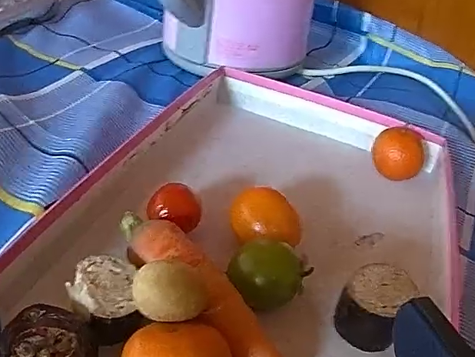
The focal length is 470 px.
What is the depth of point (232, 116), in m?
0.362
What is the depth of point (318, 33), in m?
0.552
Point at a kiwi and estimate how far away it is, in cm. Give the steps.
Location: (169, 289)
Edges: (132, 291), (205, 291)
Apparent span = 205 − 132 = 73 px
Physical span ≈ 2.7 cm
Depth = focal length × physical span ÷ apparent span = 470 × 2.7 ÷ 73 = 17.4 cm
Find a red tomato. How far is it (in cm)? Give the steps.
Location: (174, 207)
Edges: (151, 196), (202, 214)
Apparent span = √((202 − 151)² + (214 − 196)²) = 54 px
Physical span ≈ 2.8 cm
Depth = focal length × physical span ÷ apparent span = 470 × 2.8 ÷ 54 = 24.4 cm
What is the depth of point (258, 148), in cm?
32.9
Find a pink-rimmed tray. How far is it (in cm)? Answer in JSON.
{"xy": [443, 207], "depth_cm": 26.3}
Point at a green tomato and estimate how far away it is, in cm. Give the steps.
Location: (264, 273)
Edges: (244, 242), (291, 300)
Apparent span = √((291 − 244)² + (300 − 242)²) = 75 px
Physical span ≈ 3.4 cm
Depth = focal length × physical span ÷ apparent span = 470 × 3.4 ÷ 75 = 21.3 cm
